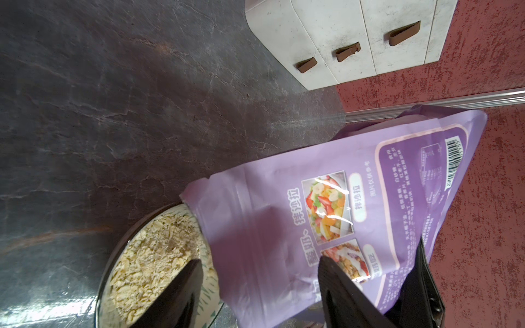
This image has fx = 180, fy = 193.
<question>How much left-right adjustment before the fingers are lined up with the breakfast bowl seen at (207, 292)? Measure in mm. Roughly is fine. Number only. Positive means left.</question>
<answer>52</answer>
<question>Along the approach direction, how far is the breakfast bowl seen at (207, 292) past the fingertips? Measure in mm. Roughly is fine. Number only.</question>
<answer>45</answer>
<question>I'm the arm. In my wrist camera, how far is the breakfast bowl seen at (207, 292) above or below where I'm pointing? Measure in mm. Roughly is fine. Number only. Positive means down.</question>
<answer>100</answer>
